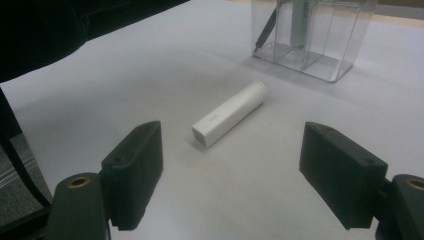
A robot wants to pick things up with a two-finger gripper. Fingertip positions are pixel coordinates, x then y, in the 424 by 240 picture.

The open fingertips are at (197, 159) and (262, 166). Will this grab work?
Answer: No

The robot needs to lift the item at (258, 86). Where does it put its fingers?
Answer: [[190, 118], [237, 149]]

